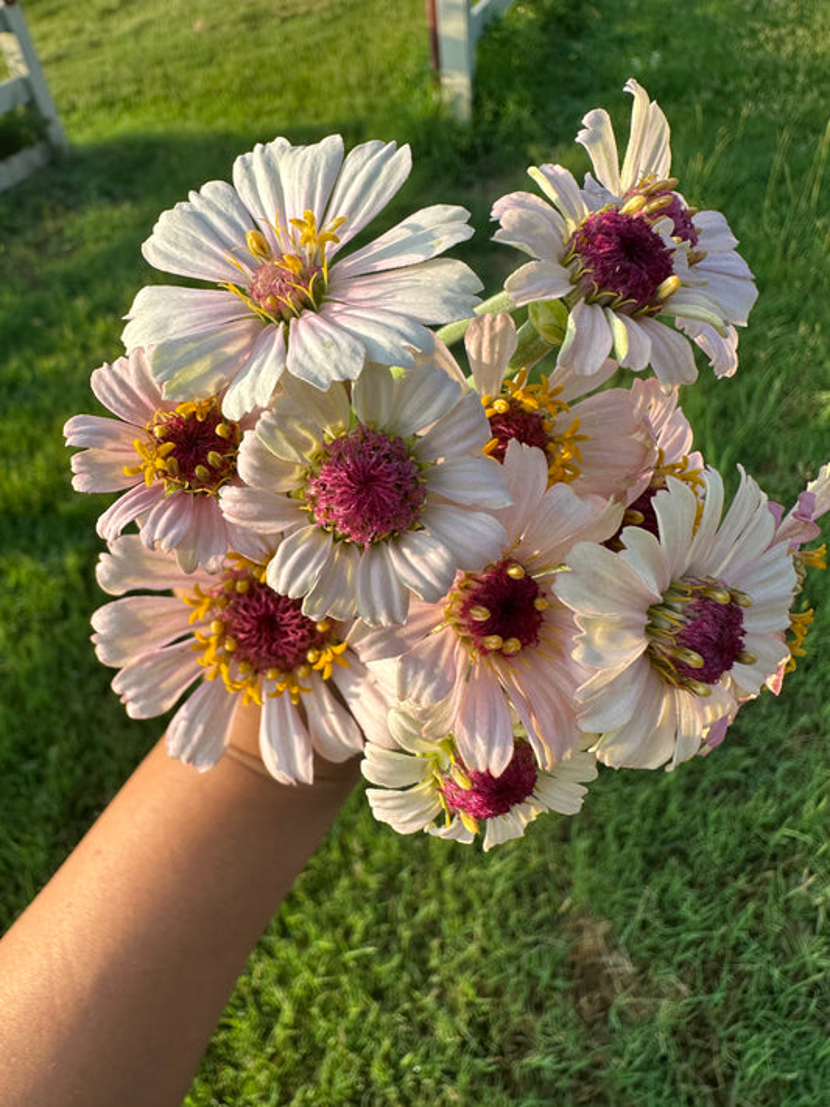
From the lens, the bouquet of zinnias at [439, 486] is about 0.279 m away.
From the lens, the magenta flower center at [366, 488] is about 0.274 m away.
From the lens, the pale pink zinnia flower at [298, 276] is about 0.294 m away.
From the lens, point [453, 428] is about 0.277 m away.
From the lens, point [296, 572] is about 0.274 m away.
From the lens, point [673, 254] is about 0.297 m away.
